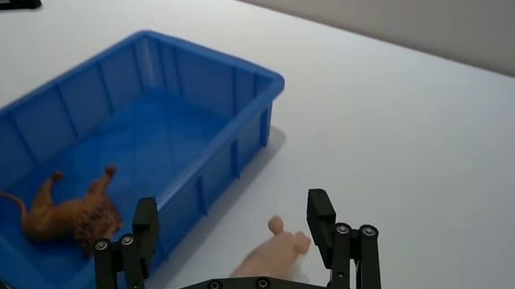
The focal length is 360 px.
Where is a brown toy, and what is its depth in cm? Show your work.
Position in the image: (273, 259)
Edges: (257, 247), (291, 270)
Apparent span = √((291 - 257)² + (270 - 247)²) = 41 px
Physical span ≈ 2.5 cm
Distance = focal length × physical span / apparent span = 360 × 2.5 / 41 = 22.0 cm
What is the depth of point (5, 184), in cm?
30.6
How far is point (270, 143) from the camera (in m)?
0.353
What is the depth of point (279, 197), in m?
0.304
